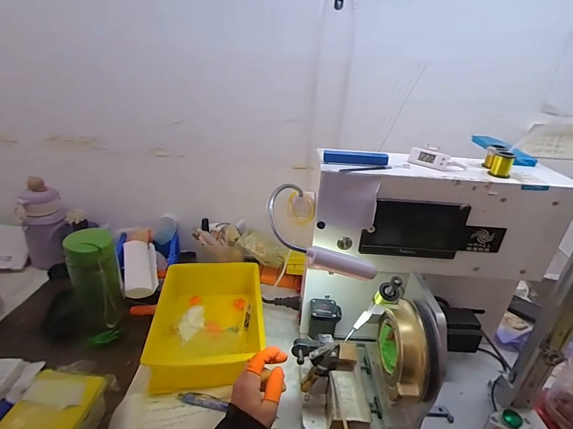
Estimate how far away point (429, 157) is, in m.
0.457
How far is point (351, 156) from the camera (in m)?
0.447
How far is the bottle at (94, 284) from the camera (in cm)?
56.4
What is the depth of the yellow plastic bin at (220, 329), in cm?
61.1
